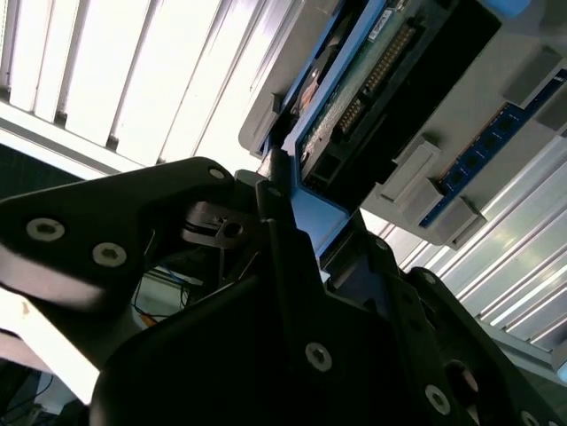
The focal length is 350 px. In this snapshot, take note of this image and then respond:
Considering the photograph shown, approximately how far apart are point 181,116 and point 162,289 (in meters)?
1.17

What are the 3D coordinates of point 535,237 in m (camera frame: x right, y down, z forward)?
(0.230, 0.025, 0.316)

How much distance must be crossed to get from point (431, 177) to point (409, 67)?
0.620 ft

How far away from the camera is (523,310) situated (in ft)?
1.21

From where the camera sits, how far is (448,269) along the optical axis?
338 mm

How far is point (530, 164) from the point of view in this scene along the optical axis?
277 millimetres

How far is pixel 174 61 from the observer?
0.24 meters

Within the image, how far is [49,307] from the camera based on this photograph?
67mm

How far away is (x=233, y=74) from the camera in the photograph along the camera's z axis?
9.64 inches

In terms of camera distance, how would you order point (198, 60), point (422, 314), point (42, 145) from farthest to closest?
point (42, 145) → point (198, 60) → point (422, 314)

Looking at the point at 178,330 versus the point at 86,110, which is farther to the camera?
the point at 86,110

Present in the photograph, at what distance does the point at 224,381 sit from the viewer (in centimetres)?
6.2

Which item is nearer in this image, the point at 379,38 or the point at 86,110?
the point at 379,38

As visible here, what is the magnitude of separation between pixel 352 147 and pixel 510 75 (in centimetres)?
18.6

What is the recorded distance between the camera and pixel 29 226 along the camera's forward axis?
0.223 feet

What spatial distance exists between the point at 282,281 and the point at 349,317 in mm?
20

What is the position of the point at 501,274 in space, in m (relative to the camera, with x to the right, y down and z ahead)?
(0.216, 0.063, 0.342)

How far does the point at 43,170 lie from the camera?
32.0 centimetres

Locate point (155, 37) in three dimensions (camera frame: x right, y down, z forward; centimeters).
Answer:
(-8.5, -11.5, 23.2)

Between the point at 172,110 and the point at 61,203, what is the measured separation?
0.655 ft

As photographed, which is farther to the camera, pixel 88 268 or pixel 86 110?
pixel 86 110

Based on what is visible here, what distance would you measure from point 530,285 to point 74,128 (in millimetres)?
439

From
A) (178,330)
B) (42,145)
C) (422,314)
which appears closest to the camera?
(178,330)
